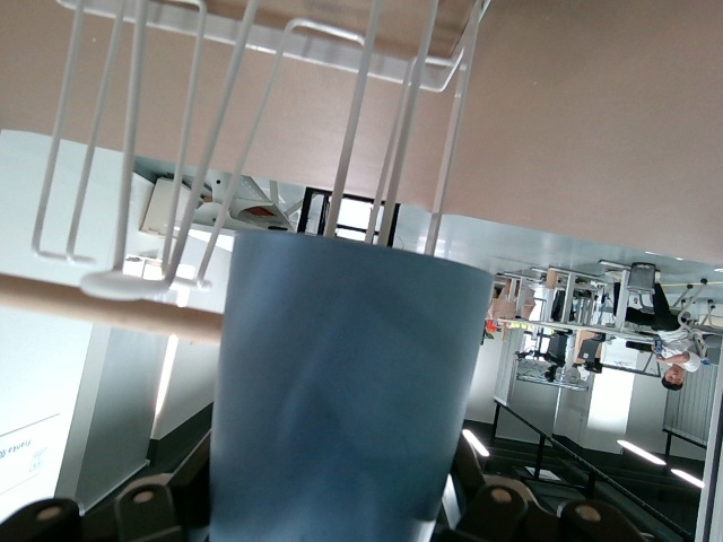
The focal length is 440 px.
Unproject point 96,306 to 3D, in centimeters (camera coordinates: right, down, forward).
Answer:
(-10.6, 1.2, 17.1)

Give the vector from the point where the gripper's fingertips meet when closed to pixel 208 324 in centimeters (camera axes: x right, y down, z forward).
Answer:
(-5.2, -4.3, 1.0)

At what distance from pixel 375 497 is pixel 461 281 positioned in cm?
5.6

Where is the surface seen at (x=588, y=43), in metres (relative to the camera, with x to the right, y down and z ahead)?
(0.109, -0.113, 0.212)

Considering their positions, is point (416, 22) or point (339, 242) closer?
point (339, 242)

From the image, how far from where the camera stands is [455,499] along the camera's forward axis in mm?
128

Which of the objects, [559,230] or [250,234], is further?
[559,230]

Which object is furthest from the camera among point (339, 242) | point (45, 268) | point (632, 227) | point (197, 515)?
point (45, 268)

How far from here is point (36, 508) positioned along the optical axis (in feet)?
0.328

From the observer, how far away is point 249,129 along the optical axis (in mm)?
414

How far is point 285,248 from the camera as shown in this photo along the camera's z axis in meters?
0.100

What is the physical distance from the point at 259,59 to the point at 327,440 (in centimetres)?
26.2

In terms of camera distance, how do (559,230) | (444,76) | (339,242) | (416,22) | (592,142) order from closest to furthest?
(339,242) → (416,22) → (444,76) → (592,142) → (559,230)

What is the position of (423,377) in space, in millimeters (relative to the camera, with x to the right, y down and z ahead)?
(14, 24, 105)

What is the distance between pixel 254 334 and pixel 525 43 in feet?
0.674

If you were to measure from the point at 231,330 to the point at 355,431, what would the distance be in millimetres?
41

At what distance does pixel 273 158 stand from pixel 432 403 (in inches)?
17.42

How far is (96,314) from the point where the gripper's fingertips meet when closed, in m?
0.106

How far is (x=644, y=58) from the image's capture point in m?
0.215

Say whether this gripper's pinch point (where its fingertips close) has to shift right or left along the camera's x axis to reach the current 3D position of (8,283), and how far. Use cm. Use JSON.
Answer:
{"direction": "left", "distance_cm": 12.9}

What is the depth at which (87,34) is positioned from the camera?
0.290 m

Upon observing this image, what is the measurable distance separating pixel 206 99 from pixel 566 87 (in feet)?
0.901

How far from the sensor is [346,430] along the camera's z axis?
10.1 centimetres

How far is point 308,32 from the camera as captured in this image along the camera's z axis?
0.239m

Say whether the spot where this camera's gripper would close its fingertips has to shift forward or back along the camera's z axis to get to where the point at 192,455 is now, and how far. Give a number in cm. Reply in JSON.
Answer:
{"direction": "back", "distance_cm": 3.3}

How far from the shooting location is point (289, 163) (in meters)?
0.509

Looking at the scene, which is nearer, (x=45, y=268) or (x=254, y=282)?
(x=254, y=282)
